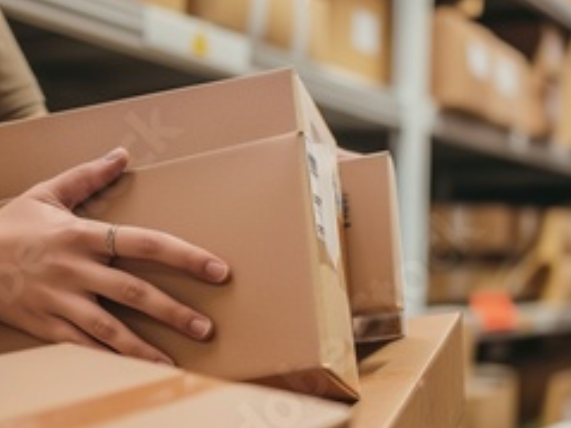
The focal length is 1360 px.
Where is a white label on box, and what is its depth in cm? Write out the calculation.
Position in the image: (326, 199)
Opposite edges: (316, 144), (335, 266)
Size in the image = √((335 − 316)² + (266 − 144)²) = 123 px
True size ≈ 9.1 cm
Depth = focal length × true size / size in the image = 1360 × 9.1 / 123 = 100.6 cm
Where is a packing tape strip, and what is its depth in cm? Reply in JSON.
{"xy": [259, 1], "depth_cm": 165.6}
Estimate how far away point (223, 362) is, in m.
0.943
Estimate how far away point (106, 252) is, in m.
0.961
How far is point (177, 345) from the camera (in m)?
0.961
